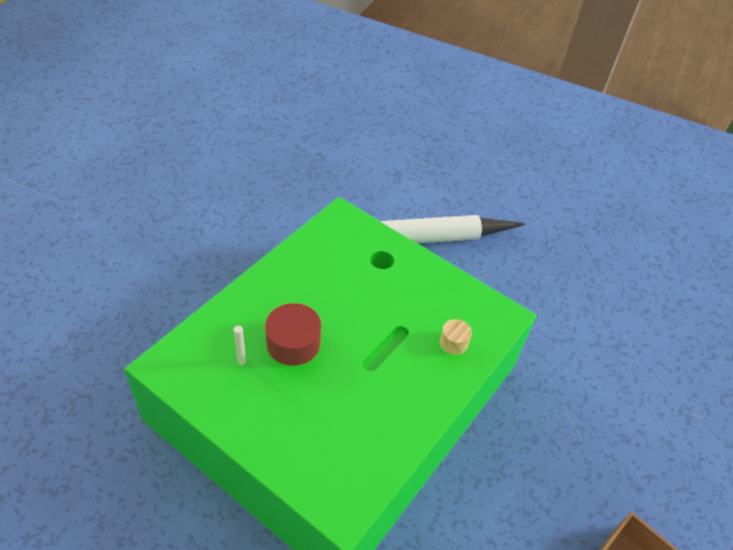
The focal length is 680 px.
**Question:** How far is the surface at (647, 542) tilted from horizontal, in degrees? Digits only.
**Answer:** 90

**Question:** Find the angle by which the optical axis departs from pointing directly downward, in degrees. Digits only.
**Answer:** 41

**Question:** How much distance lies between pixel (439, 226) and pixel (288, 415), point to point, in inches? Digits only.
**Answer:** 8

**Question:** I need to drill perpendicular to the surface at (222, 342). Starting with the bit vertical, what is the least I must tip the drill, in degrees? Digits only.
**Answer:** 0

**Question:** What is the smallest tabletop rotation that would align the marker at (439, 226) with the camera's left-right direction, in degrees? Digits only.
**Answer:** 9

